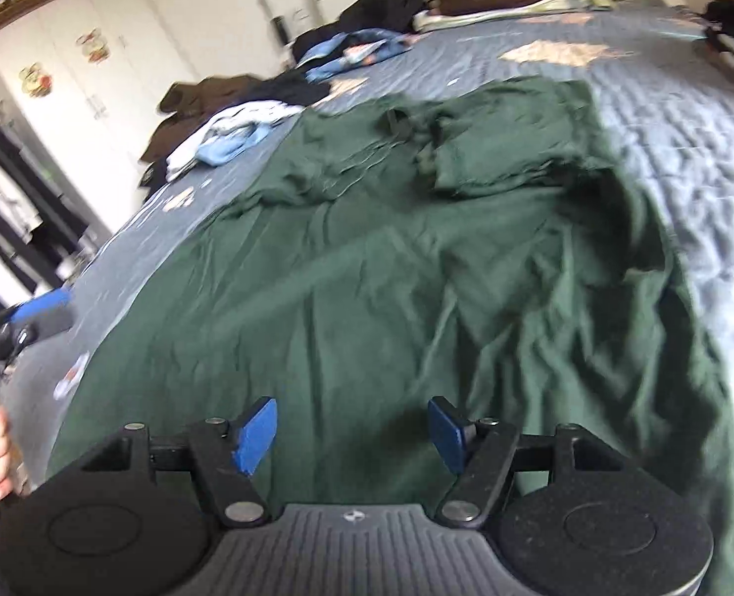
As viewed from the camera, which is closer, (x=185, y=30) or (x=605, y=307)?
(x=605, y=307)

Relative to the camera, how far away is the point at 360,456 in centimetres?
15.5

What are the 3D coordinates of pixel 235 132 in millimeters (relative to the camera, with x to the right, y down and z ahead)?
(-256, -333, 645)

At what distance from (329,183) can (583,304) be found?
0.890 ft

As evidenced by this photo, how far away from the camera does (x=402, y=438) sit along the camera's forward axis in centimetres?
15.5

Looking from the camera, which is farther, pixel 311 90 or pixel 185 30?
pixel 185 30

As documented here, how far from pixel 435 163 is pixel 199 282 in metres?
0.244

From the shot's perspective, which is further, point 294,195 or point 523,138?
point 294,195

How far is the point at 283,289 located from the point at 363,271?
6.4cm

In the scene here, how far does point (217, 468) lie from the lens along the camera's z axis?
6.7 centimetres

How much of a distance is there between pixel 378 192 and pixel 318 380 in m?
0.196

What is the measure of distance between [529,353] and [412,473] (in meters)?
0.077

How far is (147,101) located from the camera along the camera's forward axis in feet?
5.787

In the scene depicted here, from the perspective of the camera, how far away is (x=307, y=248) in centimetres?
30.2

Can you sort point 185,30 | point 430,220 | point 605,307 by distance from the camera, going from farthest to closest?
1. point 185,30
2. point 430,220
3. point 605,307

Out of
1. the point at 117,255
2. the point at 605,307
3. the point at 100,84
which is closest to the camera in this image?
the point at 605,307

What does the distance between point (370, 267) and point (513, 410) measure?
0.451ft

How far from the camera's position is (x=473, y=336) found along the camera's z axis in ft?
0.587

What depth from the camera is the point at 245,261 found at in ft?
1.079

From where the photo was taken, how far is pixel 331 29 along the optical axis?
1.168m

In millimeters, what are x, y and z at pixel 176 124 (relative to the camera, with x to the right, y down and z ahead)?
(-718, -677, 1159)

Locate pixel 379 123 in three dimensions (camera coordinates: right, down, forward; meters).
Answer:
(0.017, -0.220, 0.426)

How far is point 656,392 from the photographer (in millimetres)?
118
